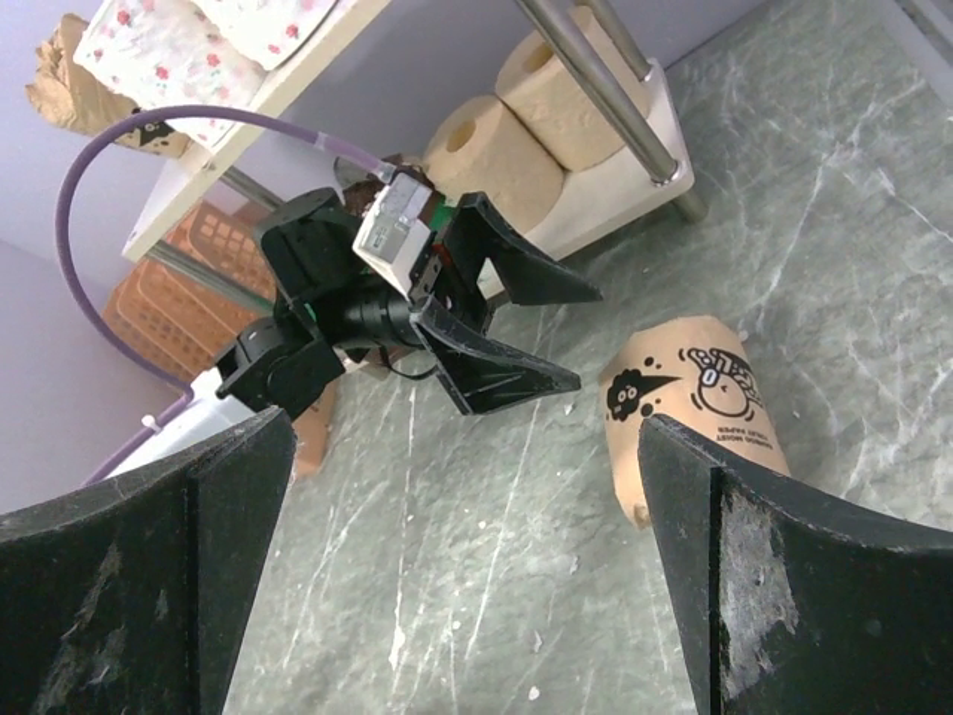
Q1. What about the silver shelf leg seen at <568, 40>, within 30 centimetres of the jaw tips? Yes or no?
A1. no

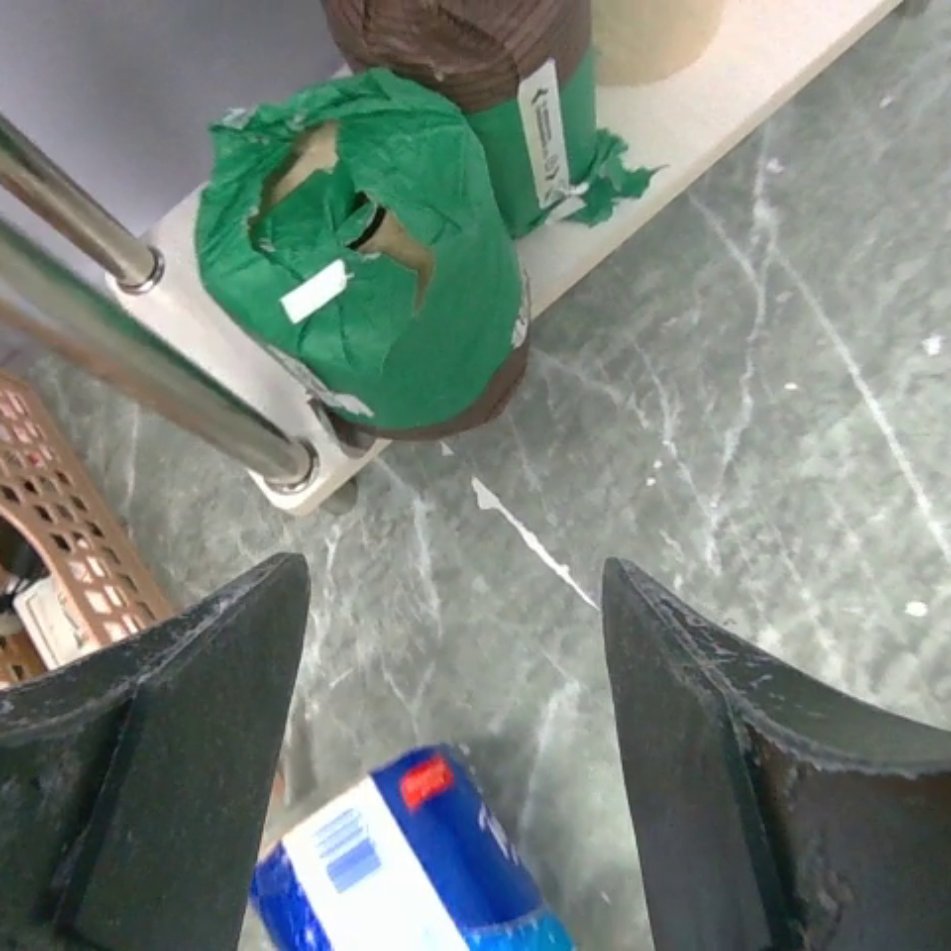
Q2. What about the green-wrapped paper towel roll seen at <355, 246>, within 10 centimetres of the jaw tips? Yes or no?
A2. no

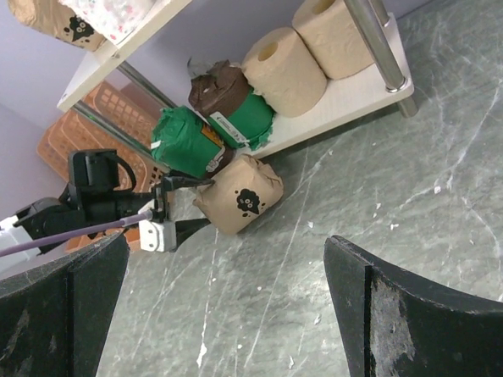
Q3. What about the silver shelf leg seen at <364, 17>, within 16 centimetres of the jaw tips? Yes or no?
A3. no

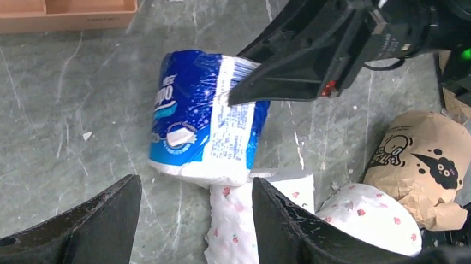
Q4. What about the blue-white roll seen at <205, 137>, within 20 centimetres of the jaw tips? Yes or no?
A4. yes

